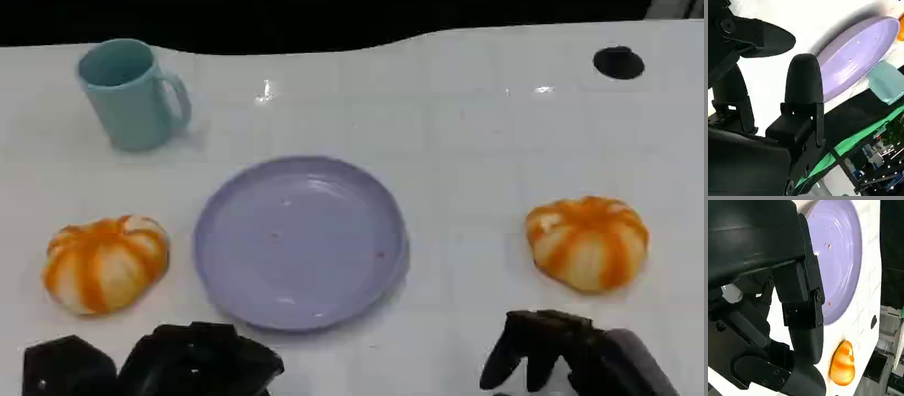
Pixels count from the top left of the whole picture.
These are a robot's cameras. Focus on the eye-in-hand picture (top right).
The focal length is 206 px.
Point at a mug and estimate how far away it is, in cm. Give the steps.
Location: (888, 81)
Edge pixels: (875, 95), (898, 71)
Size in pixels = sqrt((898 - 875)**2 + (95 - 71)**2) = 33 px
Actual size ~ 8.2 cm
Depth = focal length * actual size / size in pixels = 206 * 8.2 / 33 = 51.2 cm
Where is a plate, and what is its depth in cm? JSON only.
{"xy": [857, 55], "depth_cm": 37.0}
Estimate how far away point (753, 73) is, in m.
0.239
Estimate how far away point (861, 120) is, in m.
0.960
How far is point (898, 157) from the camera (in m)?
4.678
